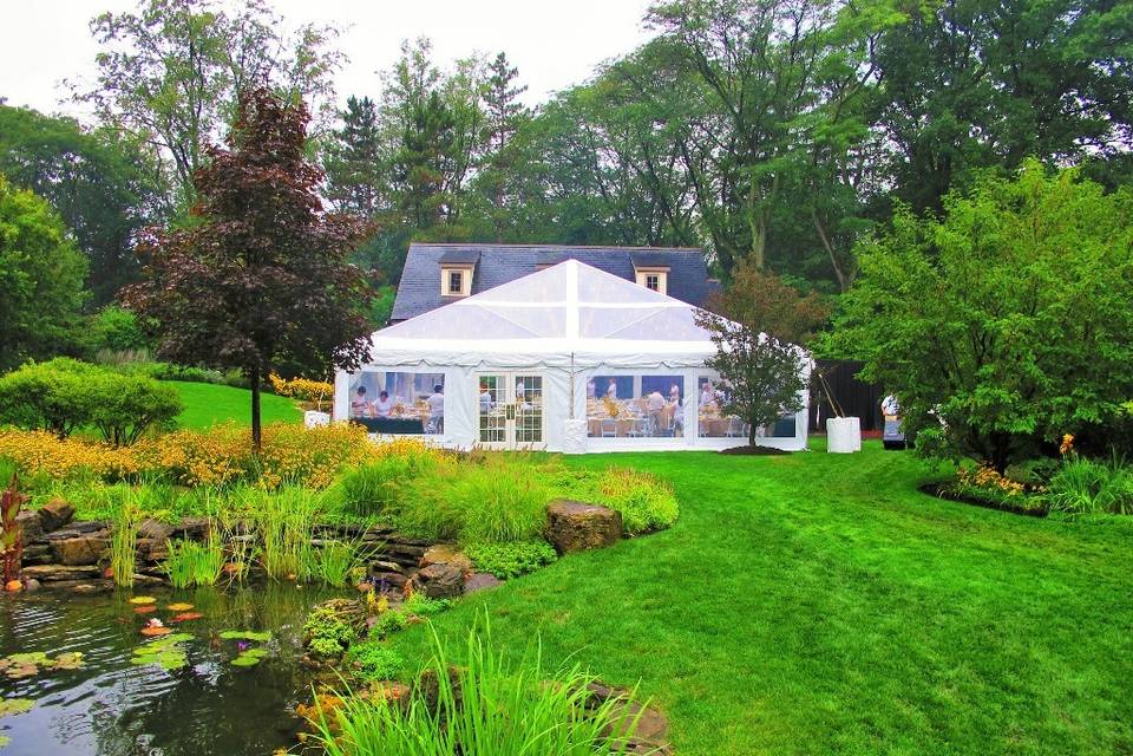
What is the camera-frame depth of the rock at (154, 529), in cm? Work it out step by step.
Opposite edges: (139, 526), (172, 535)
True size across the line of sight ≈ 32.9 cm
Apparent size = sqrt((172 - 139)^2 + (535 - 526)^2) = 34 px
Focal length ≈ 790 px
Depth = focal length * true size / apparent size = 790 * 32.9 / 34 = 764.4 cm
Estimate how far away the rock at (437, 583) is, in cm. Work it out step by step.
Opposite edges: (414, 580), (465, 580)
True size across the line of sight ≈ 39.0 cm
Apparent size = 465 - 414 = 51 px
Depth = focal length * true size / apparent size = 790 * 39.0 / 51 = 604.1 cm
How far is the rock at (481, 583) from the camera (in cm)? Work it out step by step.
Opposite edges: (463, 588), (503, 580)
True size across the line of sight ≈ 31.7 cm
Apparent size = sqrt((503 - 463)^2 + (588 - 580)^2) = 41 px
Depth = focal length * true size / apparent size = 790 * 31.7 / 41 = 610.8 cm
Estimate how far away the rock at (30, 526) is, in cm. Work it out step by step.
Opposite edges: (24, 510), (34, 540)
True size across the line of sight ≈ 30.4 cm
Apparent size = sqrt((34 - 24)^2 + (540 - 510)^2) = 32 px
Depth = focal length * true size / apparent size = 790 * 30.4 / 32 = 750.5 cm
